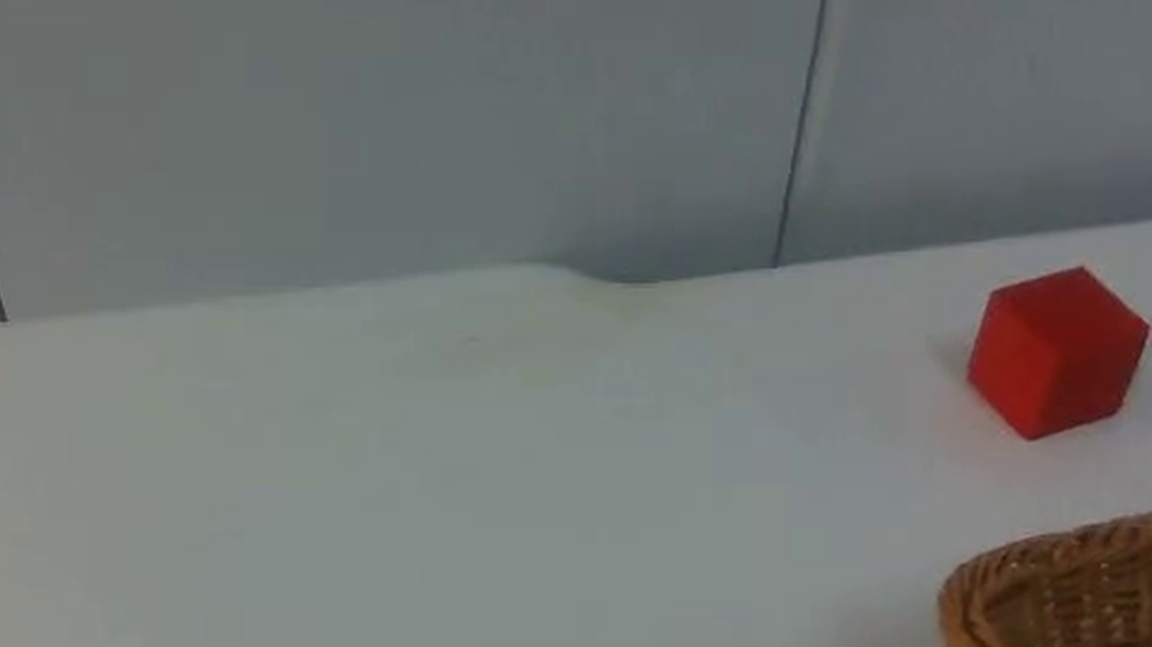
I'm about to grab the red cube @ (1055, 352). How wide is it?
I'd estimate 3.0 in.

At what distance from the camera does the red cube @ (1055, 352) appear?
Maybe 24.7 in.

